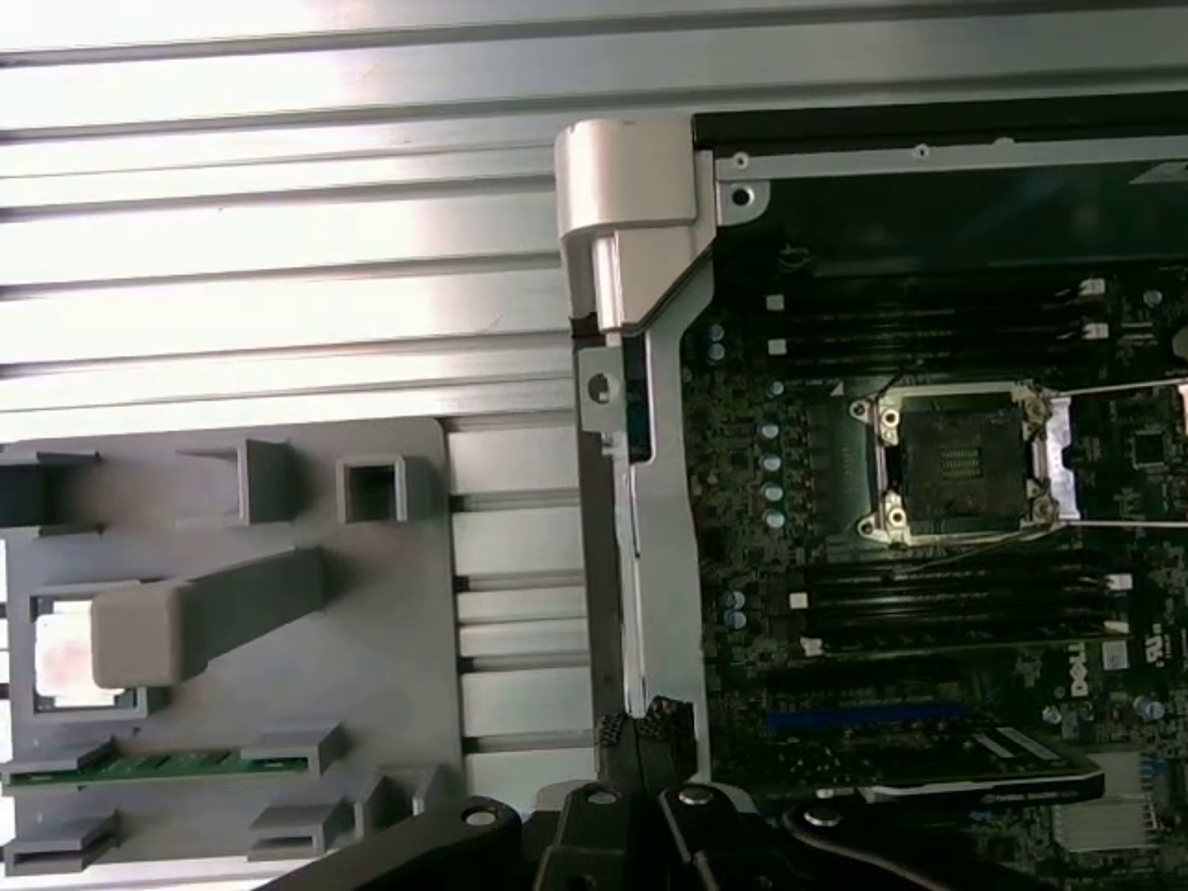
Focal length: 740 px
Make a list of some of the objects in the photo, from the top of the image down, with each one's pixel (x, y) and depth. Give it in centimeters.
- green motherboard: [942, 526], 34.5 cm
- green RAM module: [212, 763], 33.8 cm

